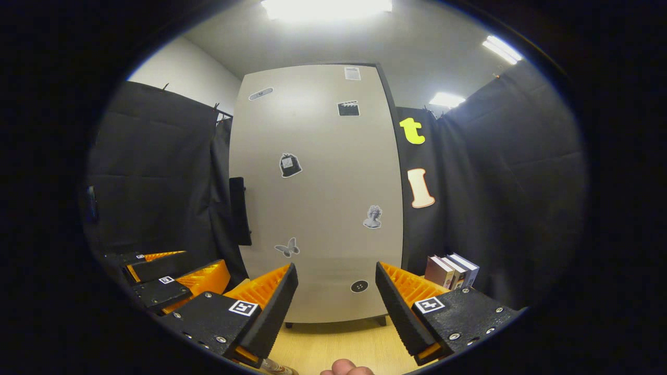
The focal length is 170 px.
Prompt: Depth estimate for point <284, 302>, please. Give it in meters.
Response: Point <284, 302> sits about 0.097 m away.

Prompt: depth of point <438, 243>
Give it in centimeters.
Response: 85.4 cm or so.

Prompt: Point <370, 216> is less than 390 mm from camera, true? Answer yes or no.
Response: Yes.

